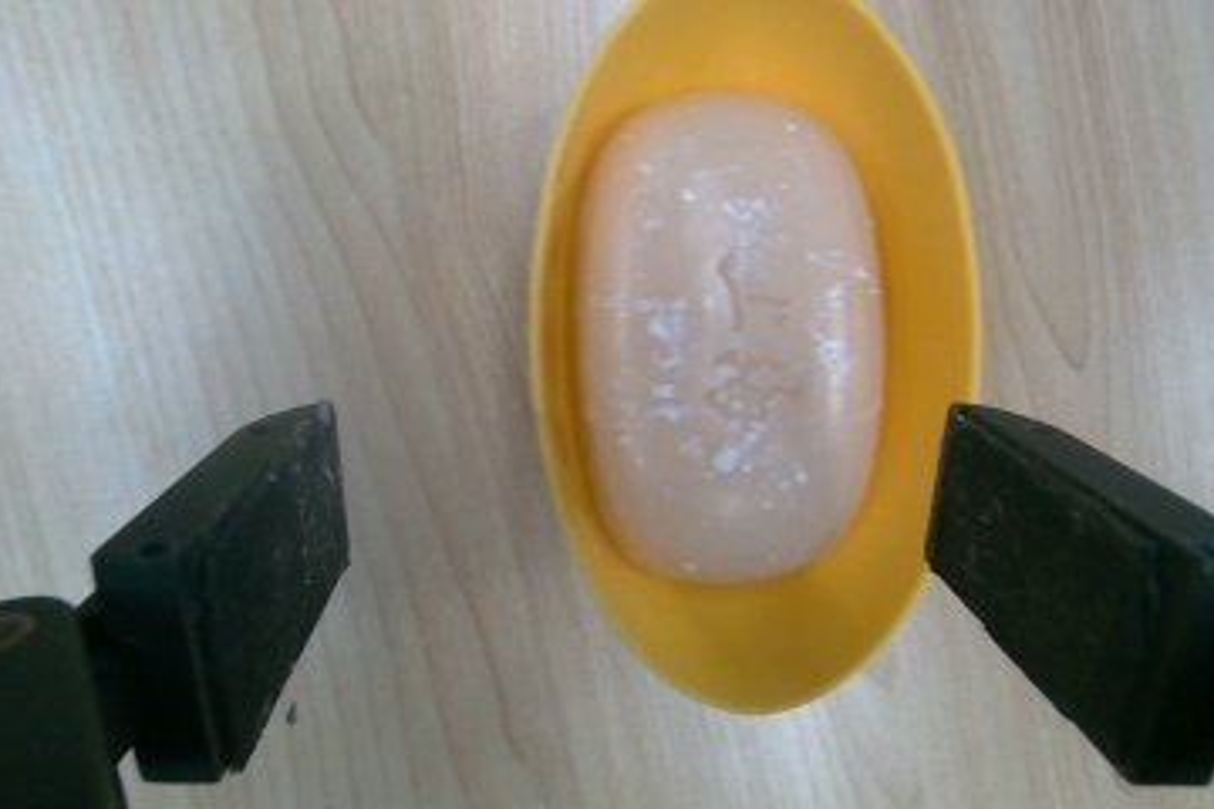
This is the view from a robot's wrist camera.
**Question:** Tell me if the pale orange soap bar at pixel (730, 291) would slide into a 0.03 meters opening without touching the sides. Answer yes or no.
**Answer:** no

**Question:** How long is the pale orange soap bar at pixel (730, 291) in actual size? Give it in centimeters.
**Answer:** I'd put the pale orange soap bar at pixel (730, 291) at 8.8 centimeters.

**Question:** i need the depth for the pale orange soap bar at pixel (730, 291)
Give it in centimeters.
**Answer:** Roughly 12.6 centimeters from the viewpoint.

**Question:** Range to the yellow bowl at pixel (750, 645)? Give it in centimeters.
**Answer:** About 13.5 centimeters.

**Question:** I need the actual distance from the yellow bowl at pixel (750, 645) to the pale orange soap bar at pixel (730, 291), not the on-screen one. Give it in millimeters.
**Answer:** 65 millimeters

